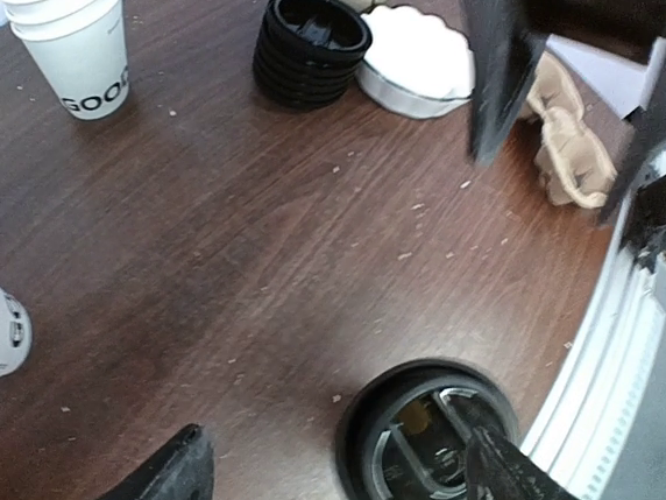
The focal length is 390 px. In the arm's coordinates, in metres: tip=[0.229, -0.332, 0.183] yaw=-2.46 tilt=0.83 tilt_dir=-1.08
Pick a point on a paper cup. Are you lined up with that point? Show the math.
Paper cup: at (78, 51)
Going straight down, the gripper lands at: (286, 418)
Offset right in the picture: about -0.173 m
Offset up in the picture: about 0.217 m
Picture right, in the arm's axes = (cos(yaw), sin(yaw)) = (cos(-2.46), sin(-2.46)) = (-0.777, -0.630)
Picture up, in the arm's axes = (-sin(yaw), cos(yaw)) = (0.630, -0.777)
Move = offset right * picture right + offset up * picture up = -0.173 * (-0.777, -0.630) + 0.217 * (0.630, -0.777) = (0.271, -0.060) m
New position = tip + move = (0.229, -0.332) + (0.271, -0.060) = (0.500, -0.392) m
Length of the move = sqrt(0.271^2 + (-0.060)^2) = 0.278 m
Lined up (within 0.02 m)? 0.278 >= 0.02, so no
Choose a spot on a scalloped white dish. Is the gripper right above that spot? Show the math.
Scalloped white dish: at (415, 71)
Going straight down, the gripper lands at: (286, 418)
Offset right in the picture: about 0.112 m
Offset up in the picture: about 0.329 m
Picture right, in the arm's axes = (cos(yaw), sin(yaw)) = (cos(-2.46), sin(-2.46)) = (-0.777, -0.630)
Picture up, in the arm's axes = (-sin(yaw), cos(yaw)) = (0.630, -0.777)
Move = offset right * picture right + offset up * picture up = 0.112 * (-0.777, -0.630) + 0.329 * (0.630, -0.777) = (0.120, -0.326) m
New position = tip + move = (0.229, -0.332) + (0.120, -0.326) = (0.349, -0.658) m
Length of the move = sqrt(0.120^2 + (-0.326)^2) = 0.347 m
Lined up (within 0.02 m)? 0.347 >= 0.02, so no
